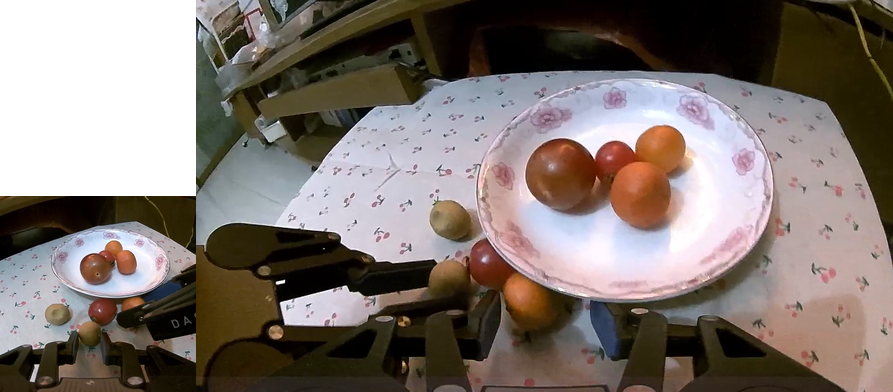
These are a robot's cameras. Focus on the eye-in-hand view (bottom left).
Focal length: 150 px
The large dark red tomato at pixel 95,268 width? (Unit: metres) 0.042 m
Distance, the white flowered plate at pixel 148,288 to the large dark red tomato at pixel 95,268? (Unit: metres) 0.072 m
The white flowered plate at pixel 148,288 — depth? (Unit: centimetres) 17.6 cm
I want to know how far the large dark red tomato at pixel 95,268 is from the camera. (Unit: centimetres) 19.6 cm
